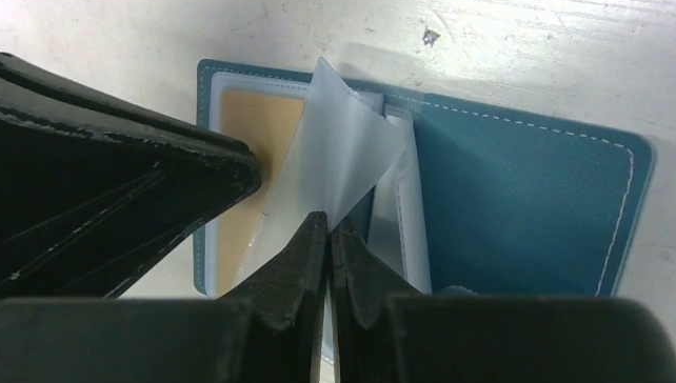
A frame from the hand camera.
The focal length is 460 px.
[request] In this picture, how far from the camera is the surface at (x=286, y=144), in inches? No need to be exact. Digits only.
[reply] 6
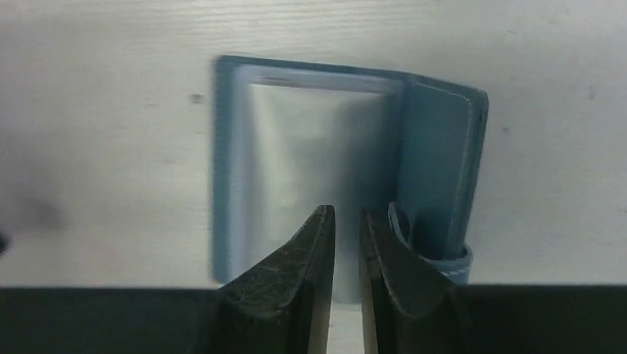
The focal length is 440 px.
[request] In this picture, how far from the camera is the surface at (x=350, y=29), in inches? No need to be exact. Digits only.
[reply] 7
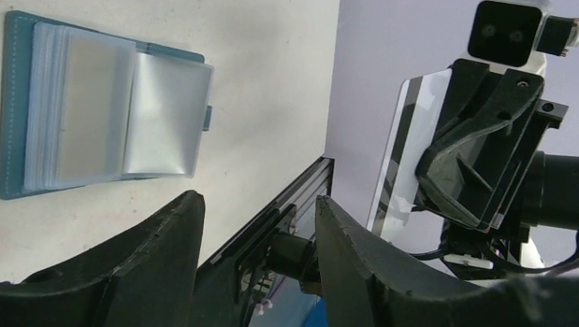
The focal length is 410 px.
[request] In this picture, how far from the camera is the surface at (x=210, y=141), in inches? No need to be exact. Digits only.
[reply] 16
